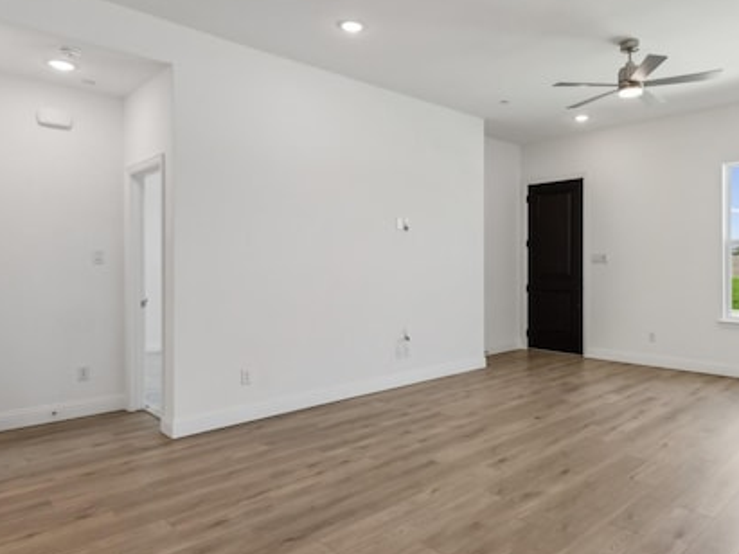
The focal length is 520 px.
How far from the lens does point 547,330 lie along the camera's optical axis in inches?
285

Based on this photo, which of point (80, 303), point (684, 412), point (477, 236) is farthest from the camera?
point (477, 236)

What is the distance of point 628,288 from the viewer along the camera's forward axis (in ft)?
20.8

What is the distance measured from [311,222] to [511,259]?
382 cm

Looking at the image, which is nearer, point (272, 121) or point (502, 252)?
point (272, 121)

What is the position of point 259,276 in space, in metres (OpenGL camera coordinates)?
(-0.89, 0.01, -4.50)

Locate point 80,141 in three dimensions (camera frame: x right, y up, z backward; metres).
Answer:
(-2.44, 1.17, -4.82)

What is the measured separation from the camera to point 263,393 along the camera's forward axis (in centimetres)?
453

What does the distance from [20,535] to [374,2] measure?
3637 mm

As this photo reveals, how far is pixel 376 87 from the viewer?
17.2 ft

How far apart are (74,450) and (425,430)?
8.14ft

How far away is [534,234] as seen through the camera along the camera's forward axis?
7.37 metres

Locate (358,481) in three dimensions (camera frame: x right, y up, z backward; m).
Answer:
(-0.05, -1.22, -3.15)

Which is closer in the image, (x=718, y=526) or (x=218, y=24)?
(x=718, y=526)

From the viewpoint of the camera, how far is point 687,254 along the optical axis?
5762 millimetres

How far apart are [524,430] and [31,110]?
471cm

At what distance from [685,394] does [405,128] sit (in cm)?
393

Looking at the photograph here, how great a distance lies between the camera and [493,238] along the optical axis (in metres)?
7.31

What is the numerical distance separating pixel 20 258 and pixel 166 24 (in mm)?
2219

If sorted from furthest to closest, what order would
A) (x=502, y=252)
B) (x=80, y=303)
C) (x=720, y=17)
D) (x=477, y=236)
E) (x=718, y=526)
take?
(x=502, y=252)
(x=477, y=236)
(x=80, y=303)
(x=720, y=17)
(x=718, y=526)

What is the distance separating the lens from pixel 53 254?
15.6 feet

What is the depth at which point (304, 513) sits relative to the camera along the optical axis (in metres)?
2.79
